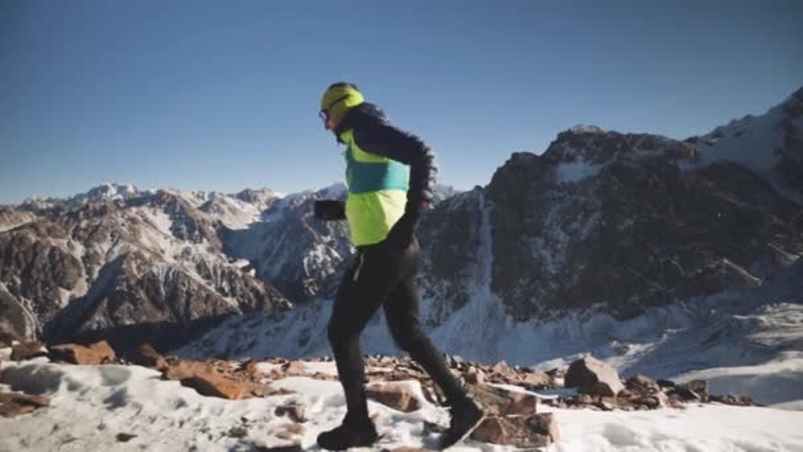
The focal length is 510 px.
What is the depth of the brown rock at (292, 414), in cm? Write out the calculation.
Edge pixels: (275, 408), (306, 419)
Physical span ≈ 33.9 cm
Apparent span = √((306 - 275)² + (419 - 408)²) = 33 px
Distance = focal length · physical span / apparent span = 510 · 33.9 / 33 = 523.9 cm
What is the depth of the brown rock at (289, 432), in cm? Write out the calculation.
Edge pixels: (275, 431), (303, 431)
Physical span ≈ 27.4 cm
Apparent span = 303 - 275 = 28 px
Distance = focal length · physical span / apparent span = 510 · 27.4 / 28 = 499.1 cm
